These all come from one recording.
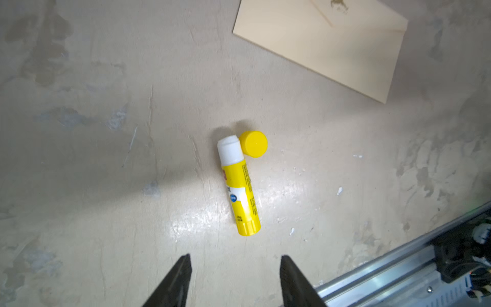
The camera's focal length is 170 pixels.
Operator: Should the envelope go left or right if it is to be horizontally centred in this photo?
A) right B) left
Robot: B)
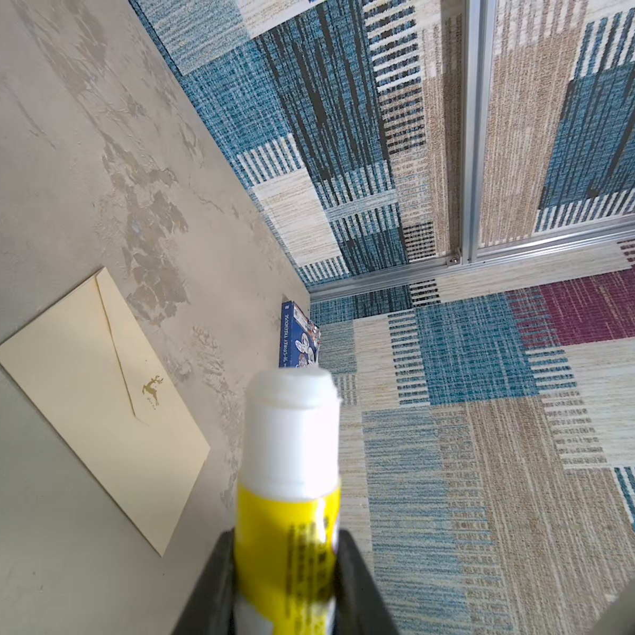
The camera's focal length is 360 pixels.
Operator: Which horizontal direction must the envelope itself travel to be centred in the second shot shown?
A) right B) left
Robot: A)
